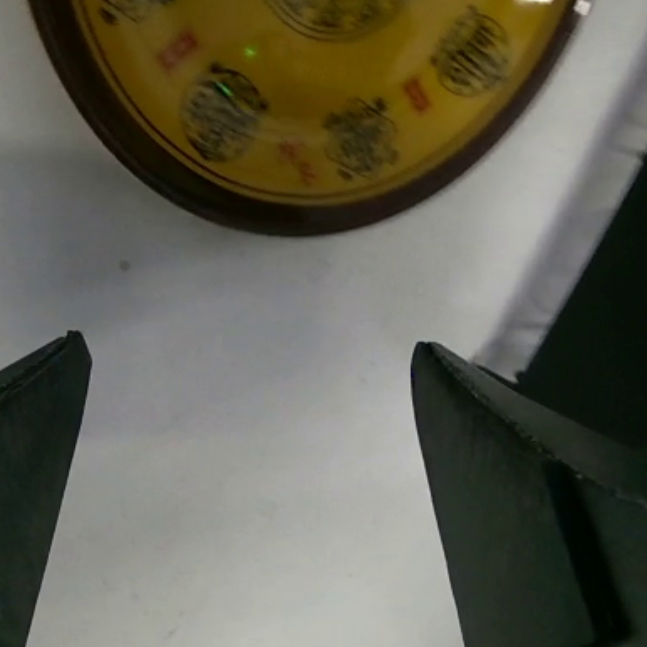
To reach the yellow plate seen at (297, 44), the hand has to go right.
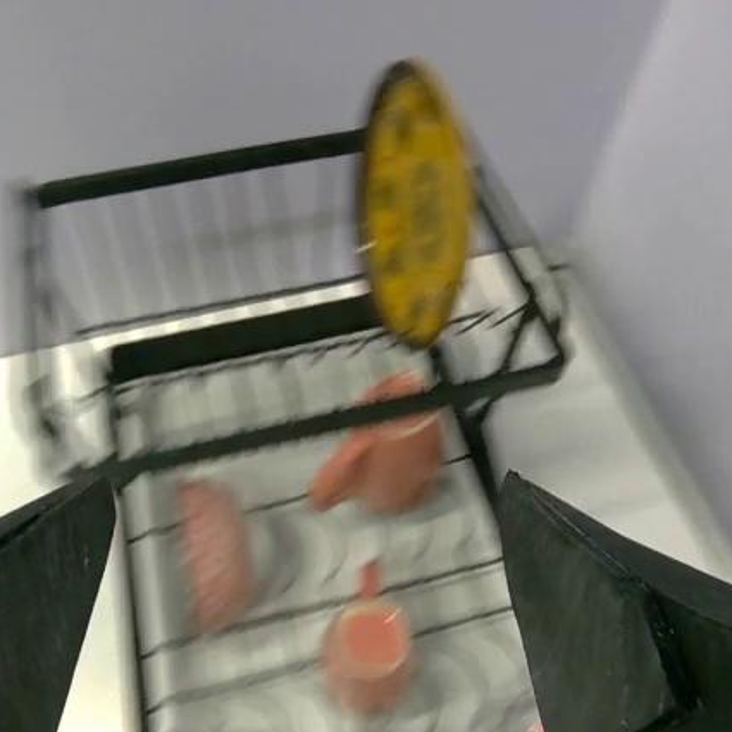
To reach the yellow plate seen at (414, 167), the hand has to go right.
